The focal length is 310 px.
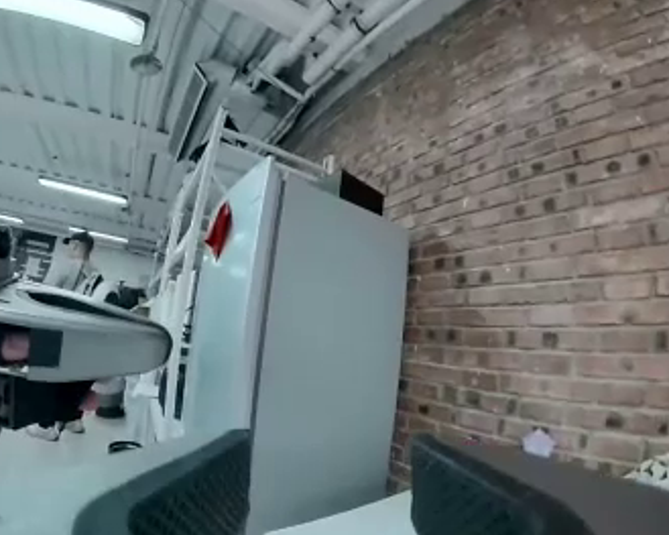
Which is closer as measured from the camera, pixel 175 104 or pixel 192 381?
pixel 192 381

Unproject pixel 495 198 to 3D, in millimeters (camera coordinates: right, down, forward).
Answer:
(498, -216, 898)

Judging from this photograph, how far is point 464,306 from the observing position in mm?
913

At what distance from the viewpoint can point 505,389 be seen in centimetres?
74.9

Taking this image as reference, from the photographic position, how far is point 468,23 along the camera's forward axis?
108.7 cm

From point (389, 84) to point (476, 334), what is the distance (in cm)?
128.2

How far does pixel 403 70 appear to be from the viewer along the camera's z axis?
4.531 ft

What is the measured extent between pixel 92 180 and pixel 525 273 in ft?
16.98

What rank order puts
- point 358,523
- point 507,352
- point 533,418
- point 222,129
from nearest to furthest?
1. point 358,523
2. point 533,418
3. point 507,352
4. point 222,129

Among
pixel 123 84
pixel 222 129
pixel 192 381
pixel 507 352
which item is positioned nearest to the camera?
pixel 507 352

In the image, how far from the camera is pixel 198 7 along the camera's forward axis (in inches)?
59.39

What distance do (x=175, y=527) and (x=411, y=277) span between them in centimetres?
109.7

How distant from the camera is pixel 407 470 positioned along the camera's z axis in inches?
35.81

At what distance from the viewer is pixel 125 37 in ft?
4.23

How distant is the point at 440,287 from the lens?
1.00 meters

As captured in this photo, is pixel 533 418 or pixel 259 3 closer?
pixel 533 418

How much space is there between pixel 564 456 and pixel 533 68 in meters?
1.14

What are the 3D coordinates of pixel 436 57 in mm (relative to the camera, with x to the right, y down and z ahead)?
(459, -935, 1214)

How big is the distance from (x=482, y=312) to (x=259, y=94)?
6.137ft

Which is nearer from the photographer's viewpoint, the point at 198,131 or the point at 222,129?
the point at 222,129

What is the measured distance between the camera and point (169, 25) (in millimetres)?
1609

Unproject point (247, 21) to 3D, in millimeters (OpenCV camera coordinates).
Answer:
(-533, -1573, 1638)

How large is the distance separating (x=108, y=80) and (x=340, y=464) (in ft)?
10.25
